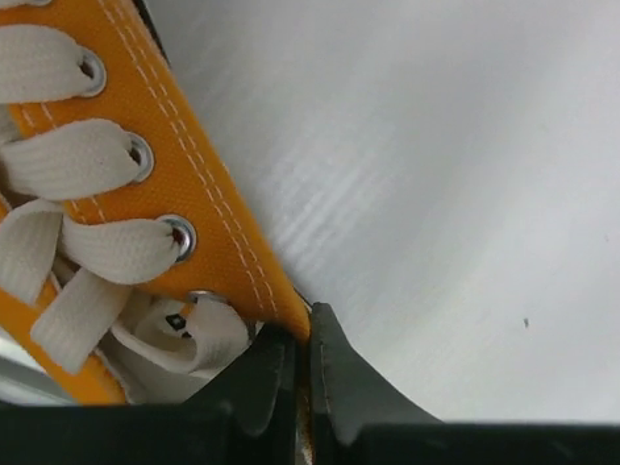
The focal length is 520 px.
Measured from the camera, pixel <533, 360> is 10 inches away.
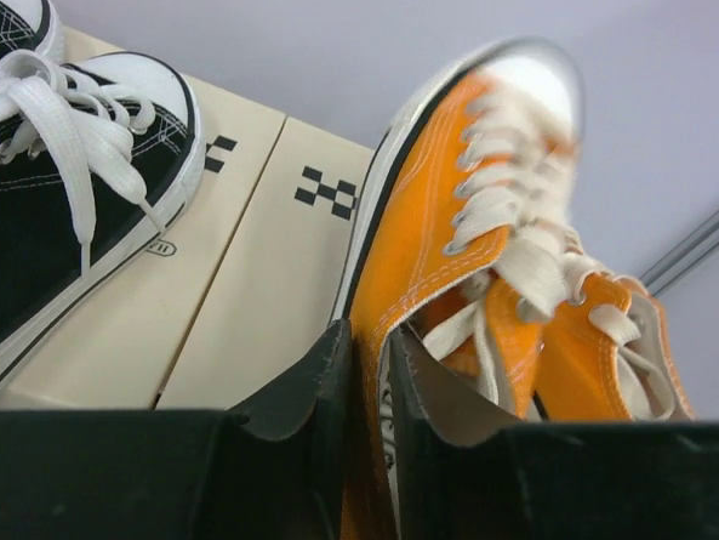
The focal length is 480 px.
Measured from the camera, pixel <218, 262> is 9 inches away.
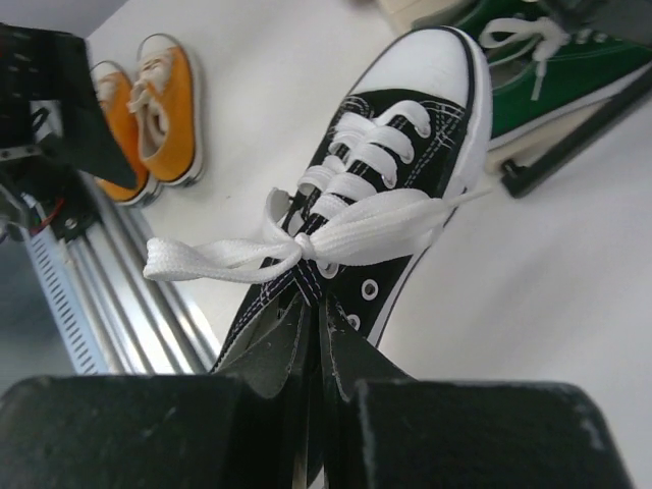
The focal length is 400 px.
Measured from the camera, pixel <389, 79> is 8 inches away.
